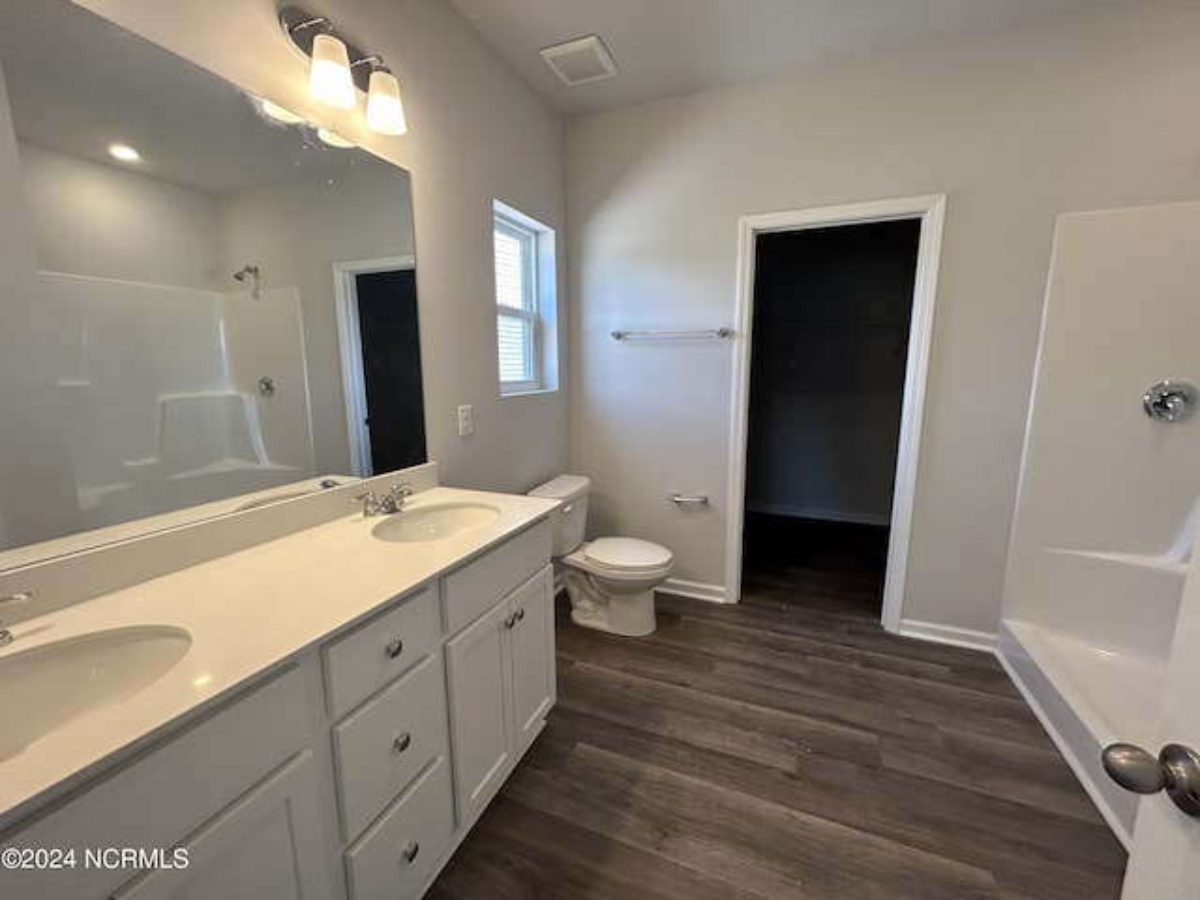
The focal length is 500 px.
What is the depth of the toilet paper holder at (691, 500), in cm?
271.0
